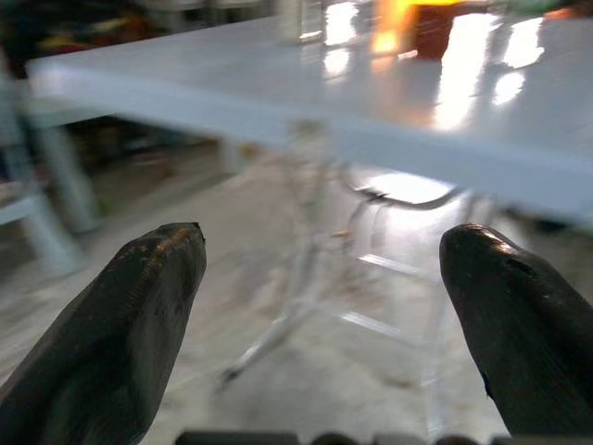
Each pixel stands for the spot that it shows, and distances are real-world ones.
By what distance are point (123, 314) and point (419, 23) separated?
0.522 m

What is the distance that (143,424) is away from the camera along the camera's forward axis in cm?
6.8

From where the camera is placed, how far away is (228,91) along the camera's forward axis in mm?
389

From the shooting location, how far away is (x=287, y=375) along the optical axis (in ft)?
3.113

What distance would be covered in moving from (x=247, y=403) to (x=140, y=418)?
0.919 meters

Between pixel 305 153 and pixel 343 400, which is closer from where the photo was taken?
pixel 305 153

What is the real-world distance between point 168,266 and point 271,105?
0.993ft

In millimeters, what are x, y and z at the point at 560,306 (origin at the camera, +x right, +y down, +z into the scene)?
(45, 15, 64)

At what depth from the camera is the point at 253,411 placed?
2.869ft

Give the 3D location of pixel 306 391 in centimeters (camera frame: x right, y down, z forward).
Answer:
(2.0, 41.4, 91.1)

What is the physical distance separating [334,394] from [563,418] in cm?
92.6

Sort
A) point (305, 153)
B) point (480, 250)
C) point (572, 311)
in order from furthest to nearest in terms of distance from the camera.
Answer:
point (305, 153)
point (480, 250)
point (572, 311)

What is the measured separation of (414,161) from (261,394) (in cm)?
78.5

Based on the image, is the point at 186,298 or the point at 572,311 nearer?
the point at 572,311

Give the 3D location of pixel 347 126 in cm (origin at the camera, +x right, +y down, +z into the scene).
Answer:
(4.3, -8.2, 32.1)

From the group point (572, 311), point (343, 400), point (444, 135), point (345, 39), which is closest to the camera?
point (572, 311)

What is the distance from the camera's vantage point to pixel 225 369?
0.973 metres

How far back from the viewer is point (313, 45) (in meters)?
0.549

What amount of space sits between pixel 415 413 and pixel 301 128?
786 millimetres

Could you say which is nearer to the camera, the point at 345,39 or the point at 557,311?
the point at 557,311

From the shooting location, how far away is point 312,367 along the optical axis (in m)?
0.967

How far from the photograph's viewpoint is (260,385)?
930 mm

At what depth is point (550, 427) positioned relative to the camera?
0.207 feet
